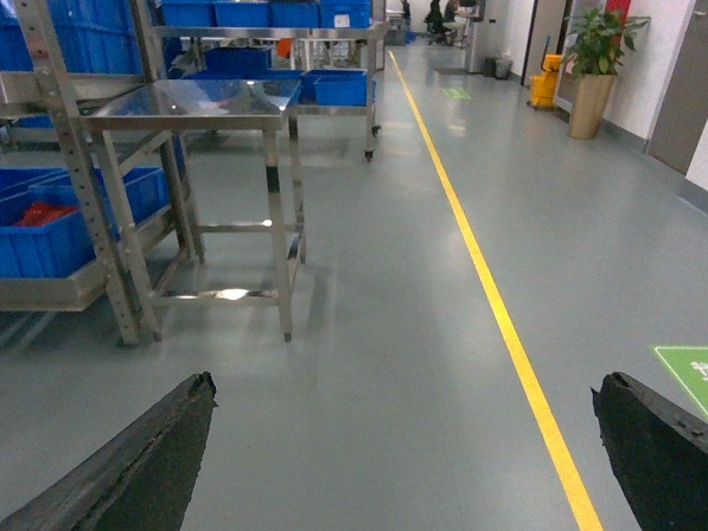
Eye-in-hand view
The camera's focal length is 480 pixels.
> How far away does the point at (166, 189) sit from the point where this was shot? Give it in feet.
7 ft
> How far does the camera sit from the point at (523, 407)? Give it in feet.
5 ft
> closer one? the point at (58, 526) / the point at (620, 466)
the point at (58, 526)
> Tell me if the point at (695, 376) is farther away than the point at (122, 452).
yes
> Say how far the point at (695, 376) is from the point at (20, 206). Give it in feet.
8 ft
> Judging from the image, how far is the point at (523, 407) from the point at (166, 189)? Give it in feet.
6 ft
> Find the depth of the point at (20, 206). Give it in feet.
6 ft
